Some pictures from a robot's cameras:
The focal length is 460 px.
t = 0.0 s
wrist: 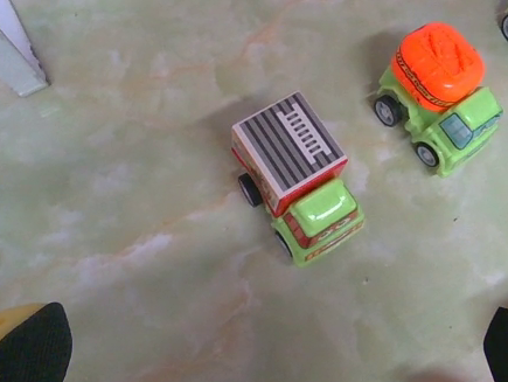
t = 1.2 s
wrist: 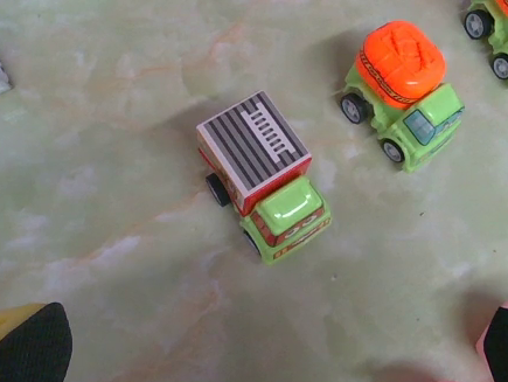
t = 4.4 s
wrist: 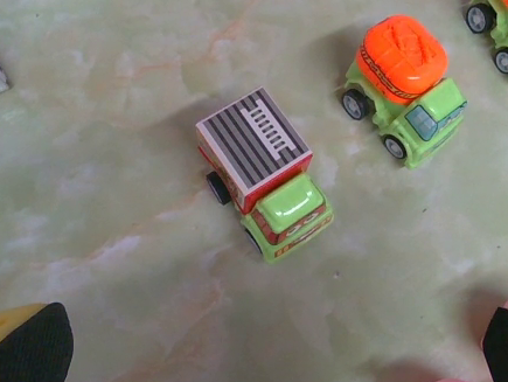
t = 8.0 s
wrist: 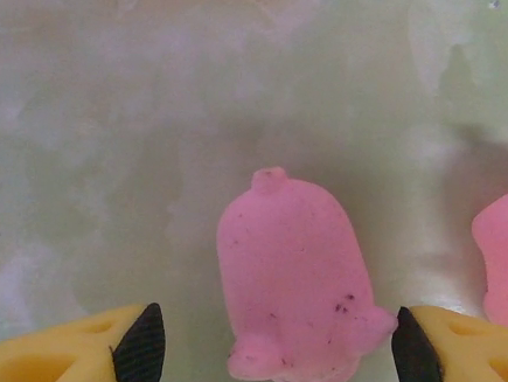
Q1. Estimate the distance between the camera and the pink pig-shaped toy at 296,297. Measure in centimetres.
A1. Close to 9 cm.

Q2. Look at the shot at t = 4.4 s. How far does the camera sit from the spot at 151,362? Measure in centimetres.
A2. 16 cm, roughly.

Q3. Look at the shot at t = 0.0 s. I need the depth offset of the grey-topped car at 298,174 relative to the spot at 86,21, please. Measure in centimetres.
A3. Close to -6 cm.

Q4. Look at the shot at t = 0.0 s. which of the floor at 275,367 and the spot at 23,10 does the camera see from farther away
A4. The more distant is the spot at 23,10.

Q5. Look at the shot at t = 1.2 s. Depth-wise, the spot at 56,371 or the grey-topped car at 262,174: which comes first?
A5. Pretty sure it's the spot at 56,371.

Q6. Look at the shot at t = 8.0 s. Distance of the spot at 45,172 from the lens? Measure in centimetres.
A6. Depth: 11 cm.

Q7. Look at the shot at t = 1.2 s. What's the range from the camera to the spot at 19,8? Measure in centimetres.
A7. Roughly 20 cm.

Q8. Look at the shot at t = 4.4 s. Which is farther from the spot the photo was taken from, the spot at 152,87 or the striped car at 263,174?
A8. My answer is the spot at 152,87.

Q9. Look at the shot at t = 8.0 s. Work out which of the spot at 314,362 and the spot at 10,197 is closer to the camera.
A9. The spot at 314,362, I think.

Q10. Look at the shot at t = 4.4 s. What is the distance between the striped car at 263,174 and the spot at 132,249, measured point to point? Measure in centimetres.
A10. It's about 6 cm.

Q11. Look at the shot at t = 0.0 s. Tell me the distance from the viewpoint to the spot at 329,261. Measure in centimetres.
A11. Around 17 cm.

